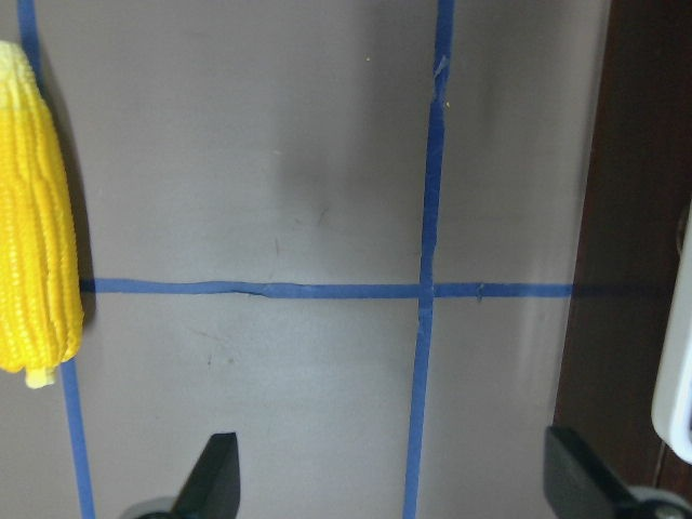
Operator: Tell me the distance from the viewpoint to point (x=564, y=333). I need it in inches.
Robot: Roughly 13.9 in
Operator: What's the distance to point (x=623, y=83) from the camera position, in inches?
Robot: Roughly 11.2 in
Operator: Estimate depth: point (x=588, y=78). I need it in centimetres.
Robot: Roughly 30.7 cm
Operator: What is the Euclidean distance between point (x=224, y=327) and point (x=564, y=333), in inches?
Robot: Roughly 9.3 in
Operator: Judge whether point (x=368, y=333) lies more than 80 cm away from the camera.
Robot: No
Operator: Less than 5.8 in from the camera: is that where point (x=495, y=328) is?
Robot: No
